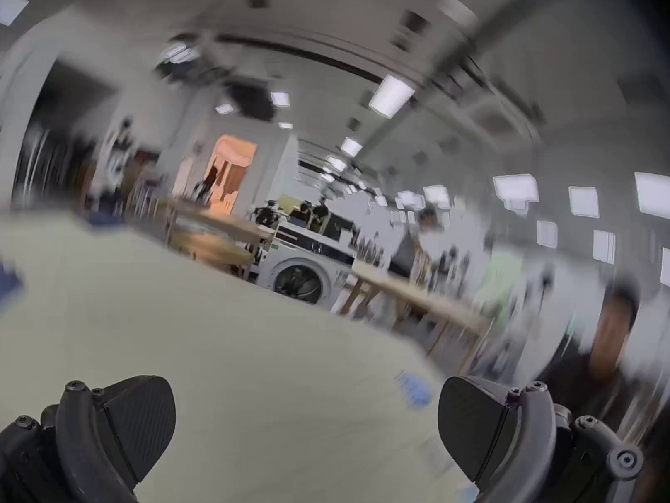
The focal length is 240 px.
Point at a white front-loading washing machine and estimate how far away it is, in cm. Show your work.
Location: (307, 266)
Opposite edges: (267, 251), (344, 282)
Apparent size = √((344 - 267)² + (282 - 251)²) = 83 px
Physical size ≈ 58.0 cm
Distance = focal length · physical size / apparent size = 240 · 58.0 / 83 = 167.7 cm
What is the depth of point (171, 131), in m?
4.913
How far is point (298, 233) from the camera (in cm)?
157.3
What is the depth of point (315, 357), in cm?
71.4
